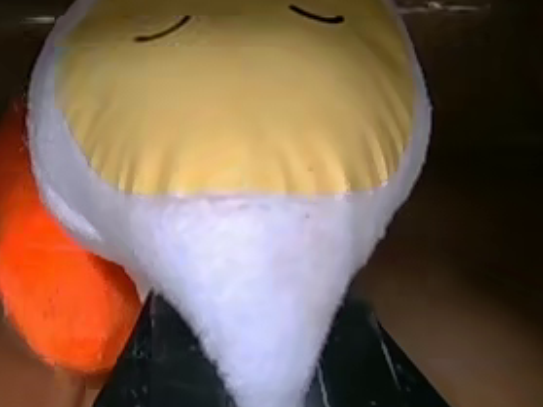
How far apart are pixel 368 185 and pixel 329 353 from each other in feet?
0.060

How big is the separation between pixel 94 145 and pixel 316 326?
0.108 ft

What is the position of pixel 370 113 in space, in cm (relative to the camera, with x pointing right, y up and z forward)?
(1.1, 1.0, 8.7)

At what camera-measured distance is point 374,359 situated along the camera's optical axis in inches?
2.93

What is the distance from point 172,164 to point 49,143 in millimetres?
25

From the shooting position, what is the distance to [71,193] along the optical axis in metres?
0.092

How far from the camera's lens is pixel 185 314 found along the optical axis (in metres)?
0.075

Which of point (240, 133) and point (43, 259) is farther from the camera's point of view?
point (43, 259)

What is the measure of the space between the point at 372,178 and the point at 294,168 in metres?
0.010

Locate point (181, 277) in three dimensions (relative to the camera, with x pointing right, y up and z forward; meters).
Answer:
(-0.009, -0.007, 0.075)

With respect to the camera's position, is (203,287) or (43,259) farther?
(43,259)

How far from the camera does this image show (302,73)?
8.5 cm

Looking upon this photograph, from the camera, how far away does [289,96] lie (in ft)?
0.270

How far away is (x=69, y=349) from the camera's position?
12.0cm

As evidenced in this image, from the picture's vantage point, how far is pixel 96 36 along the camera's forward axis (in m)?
0.097

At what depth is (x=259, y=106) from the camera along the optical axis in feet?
0.266

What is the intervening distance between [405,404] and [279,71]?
3.7 centimetres

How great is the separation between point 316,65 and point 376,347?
3.2 centimetres

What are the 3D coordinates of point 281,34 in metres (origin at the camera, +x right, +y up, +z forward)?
(0.001, 0.020, 0.090)

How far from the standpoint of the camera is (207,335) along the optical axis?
7.2cm
